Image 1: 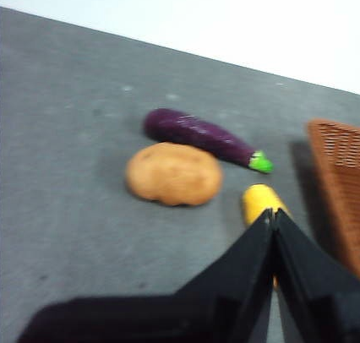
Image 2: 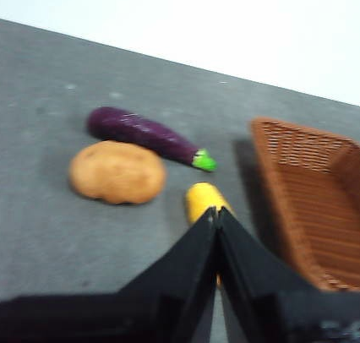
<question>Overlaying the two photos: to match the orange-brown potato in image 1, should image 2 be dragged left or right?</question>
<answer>right</answer>
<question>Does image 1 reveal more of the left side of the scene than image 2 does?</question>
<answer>yes</answer>
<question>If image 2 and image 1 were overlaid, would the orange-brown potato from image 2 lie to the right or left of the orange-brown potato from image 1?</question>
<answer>left</answer>
